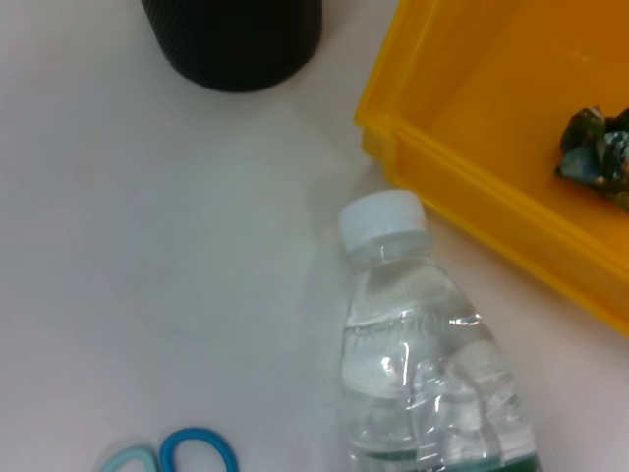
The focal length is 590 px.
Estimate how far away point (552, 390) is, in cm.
23.6
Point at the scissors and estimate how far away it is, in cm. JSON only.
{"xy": [139, 452], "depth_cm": 22.6}
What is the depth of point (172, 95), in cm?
27.7
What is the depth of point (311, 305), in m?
0.246
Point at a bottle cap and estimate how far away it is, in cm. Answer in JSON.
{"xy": [389, 211], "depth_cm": 21.9}
